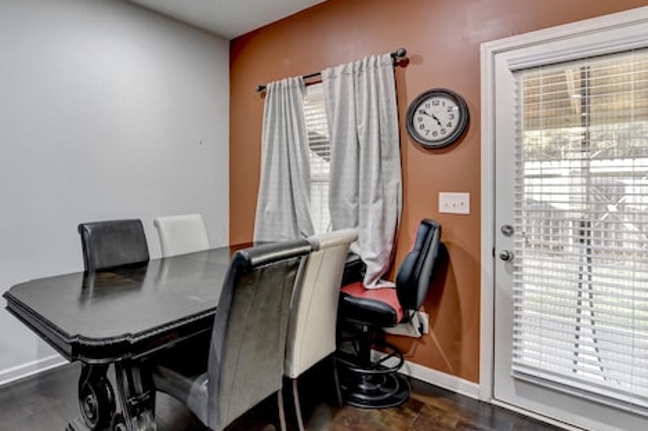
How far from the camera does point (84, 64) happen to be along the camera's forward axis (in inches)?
102

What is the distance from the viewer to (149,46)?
2991 millimetres

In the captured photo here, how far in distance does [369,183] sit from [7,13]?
2.69m

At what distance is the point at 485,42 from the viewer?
2300mm

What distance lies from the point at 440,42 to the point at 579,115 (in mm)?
933

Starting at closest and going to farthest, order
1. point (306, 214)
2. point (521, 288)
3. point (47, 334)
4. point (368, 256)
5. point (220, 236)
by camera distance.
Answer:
point (47, 334)
point (521, 288)
point (368, 256)
point (306, 214)
point (220, 236)

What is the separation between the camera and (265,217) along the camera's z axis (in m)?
3.34

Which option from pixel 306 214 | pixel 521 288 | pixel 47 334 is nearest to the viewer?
pixel 47 334

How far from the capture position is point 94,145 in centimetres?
268

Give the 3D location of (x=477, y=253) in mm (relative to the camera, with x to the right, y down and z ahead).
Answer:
(918, 222, 2410)

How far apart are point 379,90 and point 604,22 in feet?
4.06

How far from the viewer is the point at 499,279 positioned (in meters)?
2.33

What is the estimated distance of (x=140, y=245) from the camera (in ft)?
7.97

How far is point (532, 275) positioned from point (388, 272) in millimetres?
875

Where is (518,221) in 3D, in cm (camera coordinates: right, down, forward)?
(109, 3, 226)

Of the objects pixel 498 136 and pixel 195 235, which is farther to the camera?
pixel 195 235

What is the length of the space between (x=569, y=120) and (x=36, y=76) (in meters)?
3.31

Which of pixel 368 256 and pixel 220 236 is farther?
pixel 220 236

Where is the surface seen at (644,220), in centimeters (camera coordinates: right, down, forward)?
(150, 1, 194)

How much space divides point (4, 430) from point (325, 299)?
1.80 m

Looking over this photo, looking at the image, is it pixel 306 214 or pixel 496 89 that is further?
pixel 306 214

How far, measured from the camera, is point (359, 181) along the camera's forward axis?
2.78 m

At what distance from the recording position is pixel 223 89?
3664 millimetres
